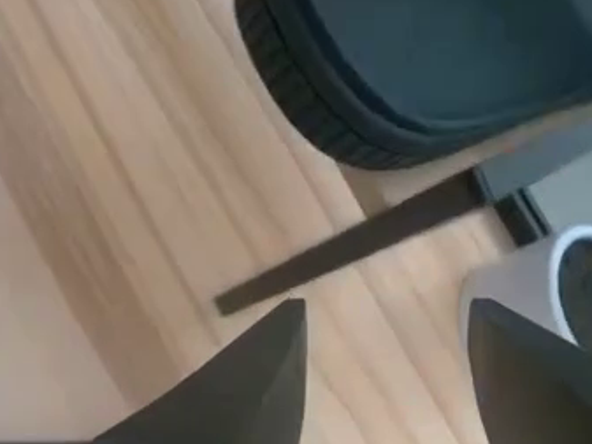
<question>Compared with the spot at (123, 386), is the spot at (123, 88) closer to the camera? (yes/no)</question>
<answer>no</answer>
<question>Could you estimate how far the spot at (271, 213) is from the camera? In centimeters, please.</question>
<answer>31.6 cm</answer>
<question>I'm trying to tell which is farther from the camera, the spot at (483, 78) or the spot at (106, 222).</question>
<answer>the spot at (106, 222)</answer>
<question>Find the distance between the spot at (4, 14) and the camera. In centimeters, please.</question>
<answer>28.9 cm</answer>
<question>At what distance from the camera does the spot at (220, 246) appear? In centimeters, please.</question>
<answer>29.6 cm</answer>
